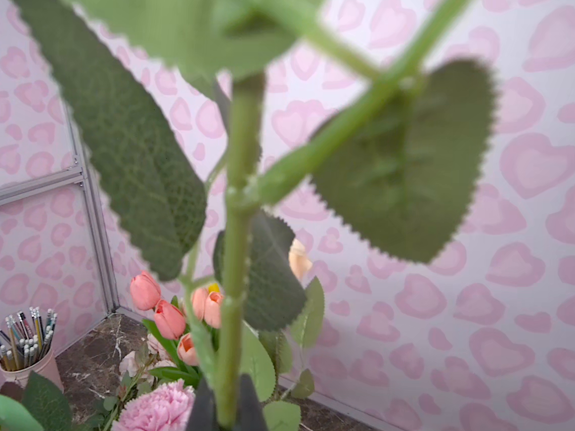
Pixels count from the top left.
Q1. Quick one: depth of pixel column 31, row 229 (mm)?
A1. 722 mm

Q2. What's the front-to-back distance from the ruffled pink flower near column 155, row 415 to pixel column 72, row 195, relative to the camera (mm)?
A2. 557 mm

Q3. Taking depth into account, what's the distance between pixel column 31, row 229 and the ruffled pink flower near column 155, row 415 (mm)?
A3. 708 mm

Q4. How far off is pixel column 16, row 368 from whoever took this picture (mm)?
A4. 570 mm

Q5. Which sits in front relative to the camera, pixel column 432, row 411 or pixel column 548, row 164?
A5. pixel column 548, row 164

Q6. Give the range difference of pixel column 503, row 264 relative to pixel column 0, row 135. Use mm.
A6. -92 mm

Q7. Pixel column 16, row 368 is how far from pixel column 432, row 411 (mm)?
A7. 758 mm

